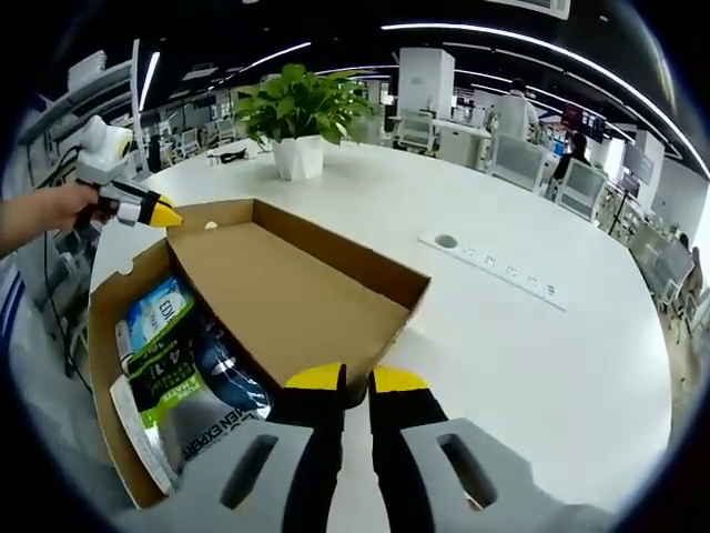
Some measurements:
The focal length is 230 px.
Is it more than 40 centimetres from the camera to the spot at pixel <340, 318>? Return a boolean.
False
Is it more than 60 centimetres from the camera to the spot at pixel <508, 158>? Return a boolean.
True
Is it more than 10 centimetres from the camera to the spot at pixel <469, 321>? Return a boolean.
True
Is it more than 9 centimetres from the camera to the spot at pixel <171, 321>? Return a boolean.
True
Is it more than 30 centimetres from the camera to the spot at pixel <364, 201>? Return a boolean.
True
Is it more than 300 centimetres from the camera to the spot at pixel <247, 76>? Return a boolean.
True
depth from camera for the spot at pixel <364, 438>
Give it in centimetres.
16.3
